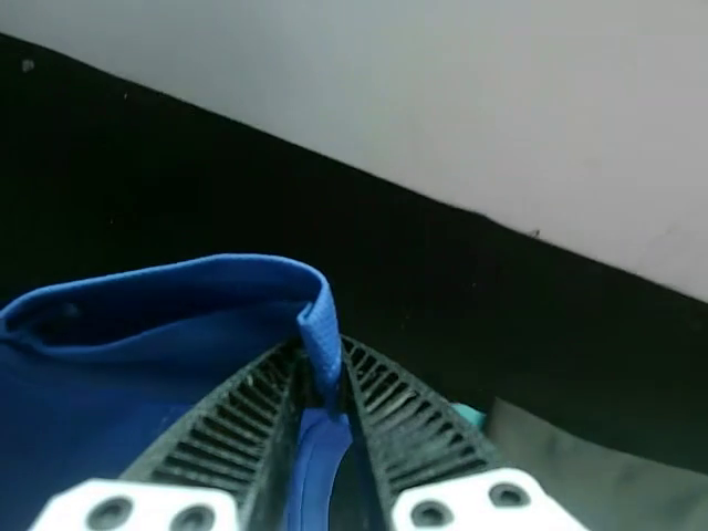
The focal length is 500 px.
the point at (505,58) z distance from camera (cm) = 30.2
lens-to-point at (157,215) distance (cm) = 34.3
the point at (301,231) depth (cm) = 36.4
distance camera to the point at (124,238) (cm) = 33.0
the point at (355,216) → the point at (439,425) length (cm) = 29.3
